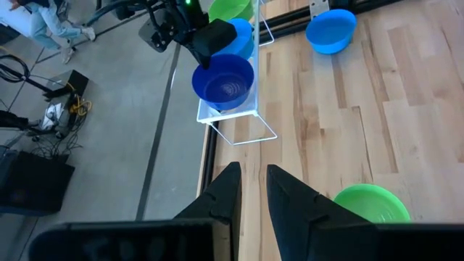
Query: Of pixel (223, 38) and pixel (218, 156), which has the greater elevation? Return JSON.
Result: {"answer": "pixel (223, 38)"}
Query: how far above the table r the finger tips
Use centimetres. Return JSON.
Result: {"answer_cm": 41.0}
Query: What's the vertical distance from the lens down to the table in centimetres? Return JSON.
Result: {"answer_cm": 50.9}
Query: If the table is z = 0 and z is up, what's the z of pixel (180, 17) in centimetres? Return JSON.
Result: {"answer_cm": 32.7}
